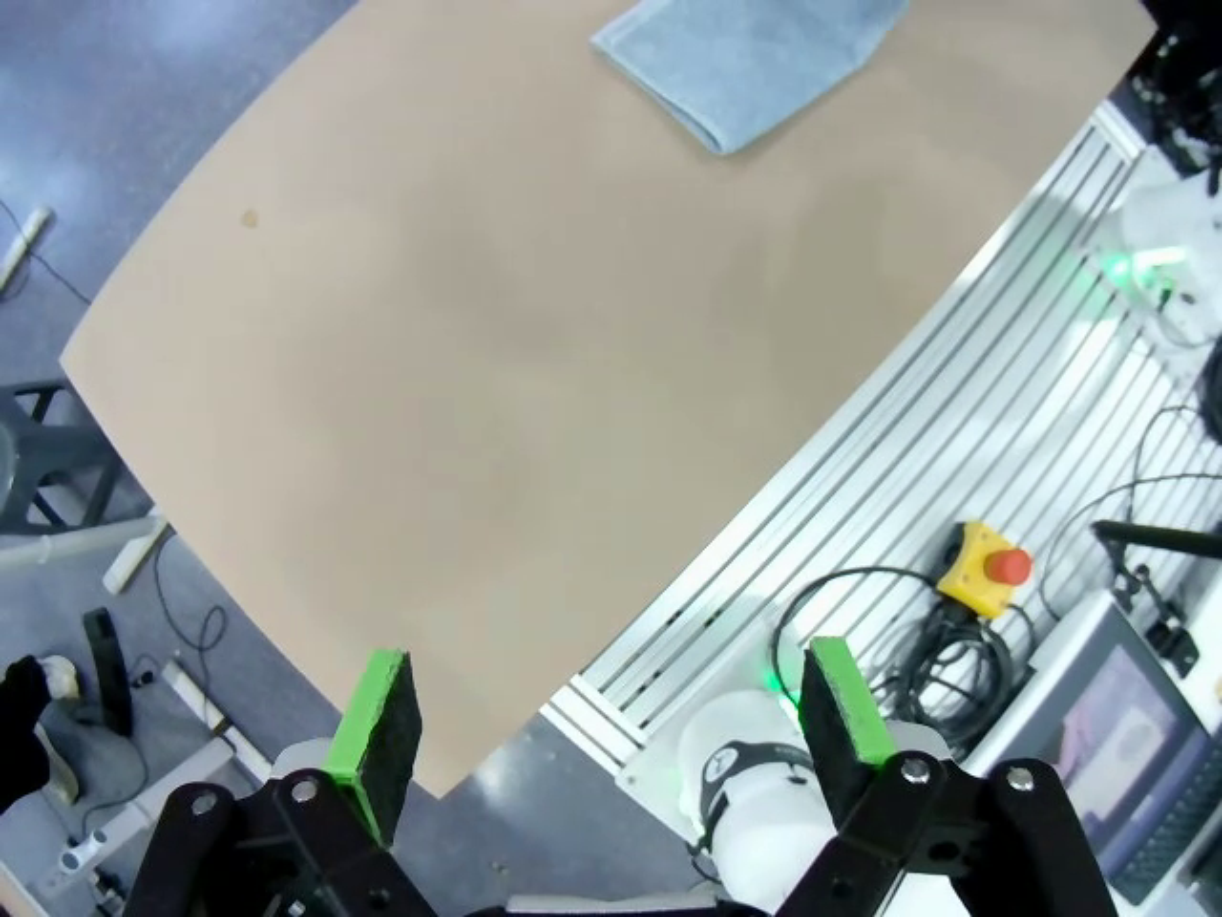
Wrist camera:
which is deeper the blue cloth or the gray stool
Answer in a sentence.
The gray stool sits farther back.

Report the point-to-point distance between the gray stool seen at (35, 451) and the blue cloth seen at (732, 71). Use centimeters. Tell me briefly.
Roughly 147.0 cm in a straight line.

